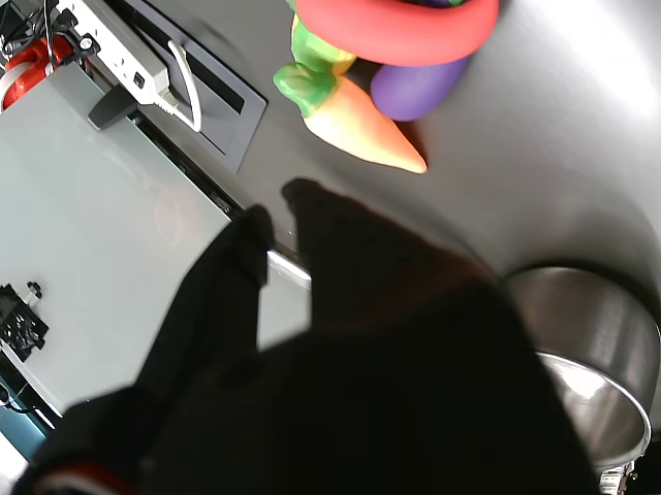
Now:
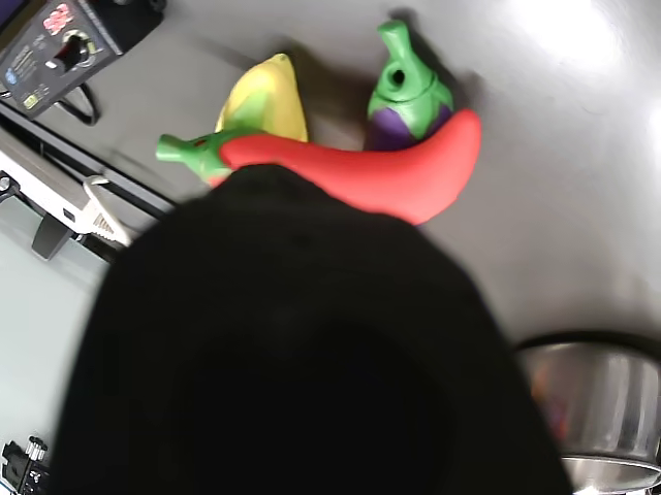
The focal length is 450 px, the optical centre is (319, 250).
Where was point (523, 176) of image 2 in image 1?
[534, 67]
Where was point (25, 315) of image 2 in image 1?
[63, 171]
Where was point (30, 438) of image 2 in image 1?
[28, 283]
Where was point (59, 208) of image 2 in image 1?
[131, 72]
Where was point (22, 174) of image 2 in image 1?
[104, 35]
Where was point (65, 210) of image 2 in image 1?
[137, 74]
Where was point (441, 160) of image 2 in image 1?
[468, 16]
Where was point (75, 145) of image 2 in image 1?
[166, 17]
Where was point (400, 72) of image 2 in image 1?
out of view
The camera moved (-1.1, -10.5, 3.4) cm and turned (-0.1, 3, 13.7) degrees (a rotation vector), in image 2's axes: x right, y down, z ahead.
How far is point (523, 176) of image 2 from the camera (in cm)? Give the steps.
In image 1: (534, 67)
Lens distortion: too large to triangulate
Depth by eye ~ 20.4 cm
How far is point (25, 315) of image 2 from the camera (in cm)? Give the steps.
In image 1: (63, 171)
Lens distortion: too large to triangulate
Depth by eye ~ 47.0 cm
